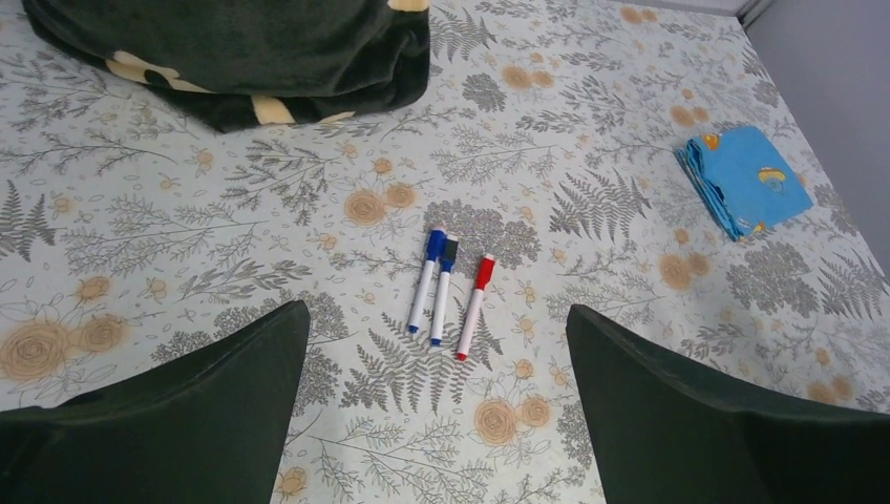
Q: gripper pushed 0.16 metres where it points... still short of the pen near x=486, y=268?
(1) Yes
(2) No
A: 1
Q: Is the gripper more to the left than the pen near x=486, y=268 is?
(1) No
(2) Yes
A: 2
